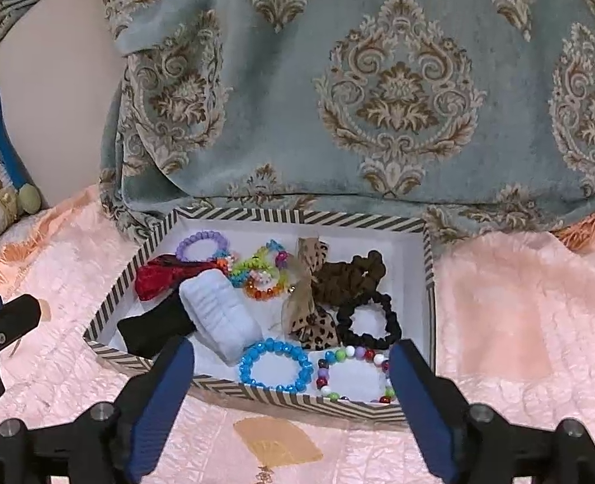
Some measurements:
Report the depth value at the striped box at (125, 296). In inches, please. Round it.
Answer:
14 inches
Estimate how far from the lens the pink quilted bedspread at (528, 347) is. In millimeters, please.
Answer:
266 millimeters
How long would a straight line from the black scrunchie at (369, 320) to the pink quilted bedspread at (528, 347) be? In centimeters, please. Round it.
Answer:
17 centimeters
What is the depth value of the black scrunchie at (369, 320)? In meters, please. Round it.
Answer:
0.32 meters
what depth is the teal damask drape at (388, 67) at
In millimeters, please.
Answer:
381 millimeters
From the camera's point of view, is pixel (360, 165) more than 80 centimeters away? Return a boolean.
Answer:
false
